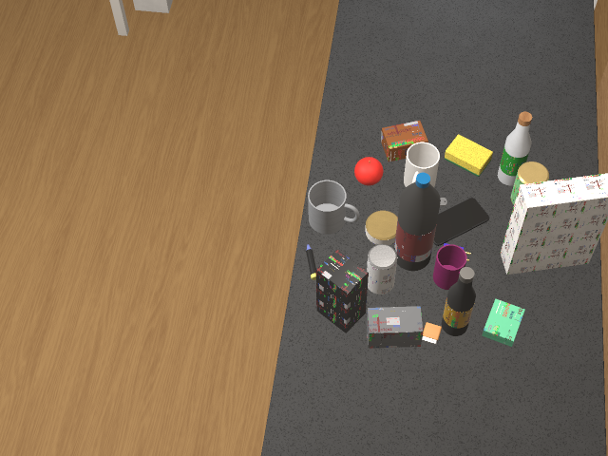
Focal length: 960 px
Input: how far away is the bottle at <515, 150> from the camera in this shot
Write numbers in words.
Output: two hundred twenty-eight centimetres
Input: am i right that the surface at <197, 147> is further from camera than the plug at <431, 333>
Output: yes
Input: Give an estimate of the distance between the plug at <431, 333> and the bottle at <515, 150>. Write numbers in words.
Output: forty-eight centimetres
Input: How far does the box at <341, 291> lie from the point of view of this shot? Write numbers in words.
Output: two hundred four centimetres
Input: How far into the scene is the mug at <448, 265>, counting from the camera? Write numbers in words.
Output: two hundred twenty-seven centimetres
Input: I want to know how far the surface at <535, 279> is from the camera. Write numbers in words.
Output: two hundred twenty-five centimetres
